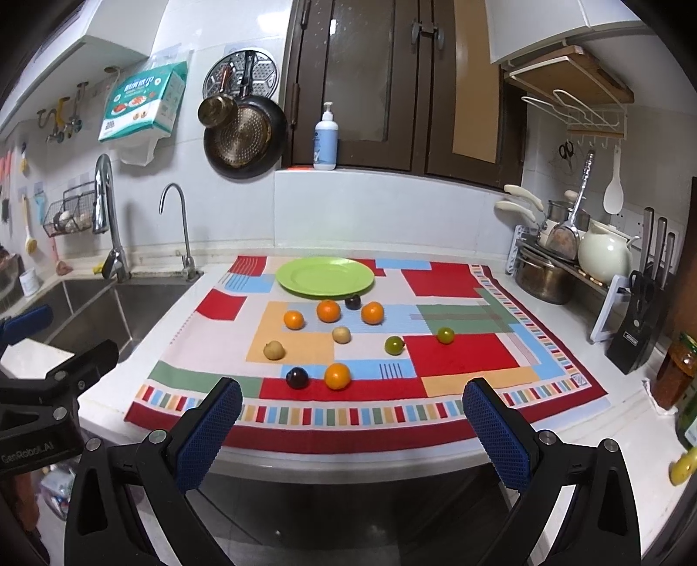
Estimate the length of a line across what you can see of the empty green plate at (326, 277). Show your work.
Physical span: about 22.1 cm
Edges: (275, 275), (374, 279)
Span in the image = sqrt((374 - 275)^2 + (279 - 275)^2) = 99 px
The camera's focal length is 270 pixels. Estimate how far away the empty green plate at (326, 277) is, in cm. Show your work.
Depth = focal length * physical span / span in the image = 270 * 22.1 / 99 = 60.3 cm
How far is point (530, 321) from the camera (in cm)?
50.0
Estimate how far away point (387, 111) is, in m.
0.61
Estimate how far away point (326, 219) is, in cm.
67.7
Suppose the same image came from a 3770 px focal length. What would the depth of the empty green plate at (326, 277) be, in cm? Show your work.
Depth = focal length * physical span / span in the image = 3770 * 22.1 / 99 = 841.6 cm
